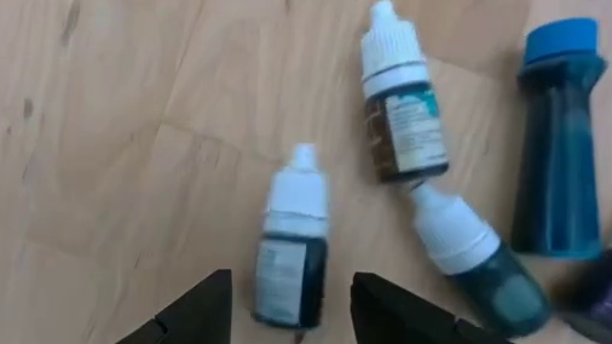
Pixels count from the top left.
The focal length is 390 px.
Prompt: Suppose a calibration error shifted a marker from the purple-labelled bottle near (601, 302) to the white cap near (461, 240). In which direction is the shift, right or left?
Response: left

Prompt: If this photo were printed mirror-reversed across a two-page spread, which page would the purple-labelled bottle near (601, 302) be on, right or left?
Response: left

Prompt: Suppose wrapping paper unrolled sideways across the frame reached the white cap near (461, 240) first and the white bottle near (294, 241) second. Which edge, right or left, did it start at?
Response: right

